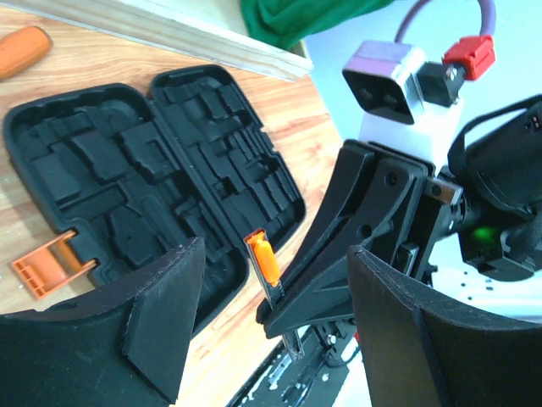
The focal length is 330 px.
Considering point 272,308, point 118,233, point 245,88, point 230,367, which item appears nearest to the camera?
point 272,308

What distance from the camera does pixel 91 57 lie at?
1.175 feet

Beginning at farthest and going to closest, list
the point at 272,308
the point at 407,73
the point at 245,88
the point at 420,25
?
the point at 420,25 > the point at 245,88 > the point at 272,308 > the point at 407,73

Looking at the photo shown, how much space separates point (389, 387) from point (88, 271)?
0.884ft

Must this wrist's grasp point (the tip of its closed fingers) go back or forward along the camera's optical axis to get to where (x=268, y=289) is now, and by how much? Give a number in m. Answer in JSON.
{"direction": "forward", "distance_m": 0.024}

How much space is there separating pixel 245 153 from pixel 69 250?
24.6 cm

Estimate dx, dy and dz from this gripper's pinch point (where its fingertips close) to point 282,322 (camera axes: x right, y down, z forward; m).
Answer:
(0.004, 0.047, 0.036)

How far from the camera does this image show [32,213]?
10.97 inches

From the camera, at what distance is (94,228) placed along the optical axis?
29.9 cm

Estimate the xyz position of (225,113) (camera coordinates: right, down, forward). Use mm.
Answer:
(-70, -129, 456)

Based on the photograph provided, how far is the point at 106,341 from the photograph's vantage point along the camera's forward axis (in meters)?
0.06

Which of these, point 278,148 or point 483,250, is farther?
point 278,148

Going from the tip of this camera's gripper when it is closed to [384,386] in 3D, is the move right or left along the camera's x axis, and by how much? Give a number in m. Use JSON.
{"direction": "right", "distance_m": 0.032}

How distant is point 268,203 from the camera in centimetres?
45.5

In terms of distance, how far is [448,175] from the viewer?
236 millimetres

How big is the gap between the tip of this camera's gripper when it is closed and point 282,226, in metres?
0.33

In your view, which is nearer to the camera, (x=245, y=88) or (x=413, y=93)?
(x=413, y=93)

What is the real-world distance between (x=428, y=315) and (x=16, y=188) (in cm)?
32.8

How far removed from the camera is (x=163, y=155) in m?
0.36

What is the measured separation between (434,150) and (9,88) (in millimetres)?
354

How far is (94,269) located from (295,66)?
469 mm

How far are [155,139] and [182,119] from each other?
5.9 centimetres

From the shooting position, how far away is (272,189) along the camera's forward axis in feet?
1.52

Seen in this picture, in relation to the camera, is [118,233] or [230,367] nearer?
[118,233]

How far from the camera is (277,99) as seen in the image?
23.08 inches

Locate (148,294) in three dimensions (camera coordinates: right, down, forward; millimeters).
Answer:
(-33, 23, 84)

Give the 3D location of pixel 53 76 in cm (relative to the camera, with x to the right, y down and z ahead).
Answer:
(-22.1, -12.9, 32.4)
